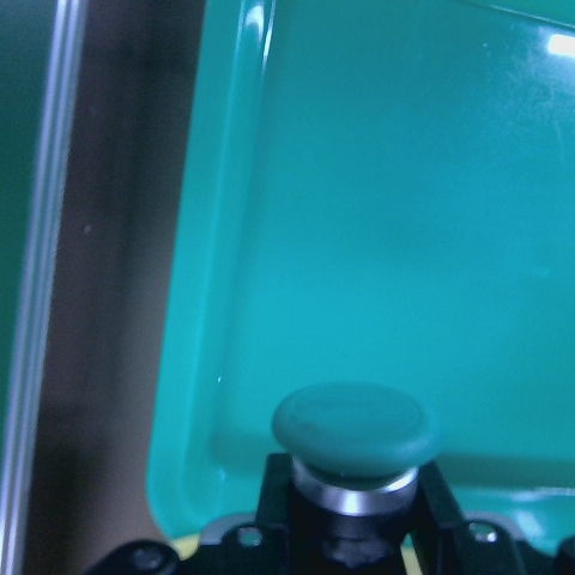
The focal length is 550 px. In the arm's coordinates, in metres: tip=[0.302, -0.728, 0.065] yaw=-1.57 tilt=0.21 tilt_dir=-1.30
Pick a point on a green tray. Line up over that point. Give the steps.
Green tray: pixel (435, 192)
Spot straight below the gripper: (351, 491)
Offset right in the picture ≈ 0.054 m
Offset up in the picture ≈ 0.095 m
Picture right, in the arm's axes = (cos(yaw), sin(yaw)) = (cos(-1.57), sin(-1.57)) = (0.001, -1.000)
Picture up, in the arm's axes = (-sin(yaw), cos(yaw)) = (1.000, 0.001)
Move = offset right · picture right + offset up · picture up = 0.054 · (0.001, -1.000) + 0.095 · (1.000, 0.001) = (0.095, -0.054) m
New position = tip + move = (0.302, -0.728) + (0.095, -0.054) = (0.397, -0.782) m
Length of the move = √(0.095² + (-0.054)²) = 0.109 m
Lined up already (within 0.02 m)? 0.109 ≥ 0.02, so no
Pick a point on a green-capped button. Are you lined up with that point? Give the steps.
Green-capped button: pixel (350, 430)
Spot straight below the gripper: (351, 491)
Offset right in the picture ≈ -0.006 m
Offset up in the picture ≈ 0.025 m
Picture right, in the arm's axes = (cos(yaw), sin(yaw)) = (cos(-1.57), sin(-1.57)) = (0.001, -1.000)
Picture up, in the arm's axes = (-sin(yaw), cos(yaw)) = (1.000, 0.001)
Move = offset right · picture right + offset up · picture up = -0.006 · (0.001, -1.000) + 0.025 · (1.000, 0.001) = (0.025, 0.006) m
New position = tip + move = (0.302, -0.728) + (0.025, 0.006) = (0.327, -0.722) m
Length of the move = √(0.025² + 0.006²) = 0.026 m
Lined up (within 0.02 m)? 0.026 ≥ 0.02, so no
